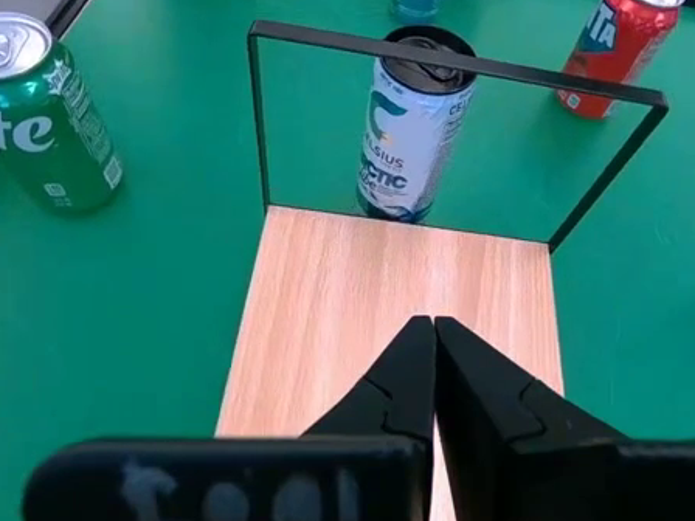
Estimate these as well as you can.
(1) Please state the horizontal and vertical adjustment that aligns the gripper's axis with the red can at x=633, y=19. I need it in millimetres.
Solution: right: 192 mm, up: 91 mm
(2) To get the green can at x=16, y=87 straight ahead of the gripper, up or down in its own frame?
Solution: up
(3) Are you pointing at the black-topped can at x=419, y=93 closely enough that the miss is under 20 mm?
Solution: no
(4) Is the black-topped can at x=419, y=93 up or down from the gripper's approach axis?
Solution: up
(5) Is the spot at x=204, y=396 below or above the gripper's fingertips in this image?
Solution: below
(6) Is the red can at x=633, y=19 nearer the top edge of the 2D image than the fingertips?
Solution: yes
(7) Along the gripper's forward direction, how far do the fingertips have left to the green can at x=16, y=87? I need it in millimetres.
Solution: 185 mm
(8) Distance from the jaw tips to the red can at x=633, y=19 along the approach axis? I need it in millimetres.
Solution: 359 mm
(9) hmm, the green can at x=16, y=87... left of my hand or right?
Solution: left
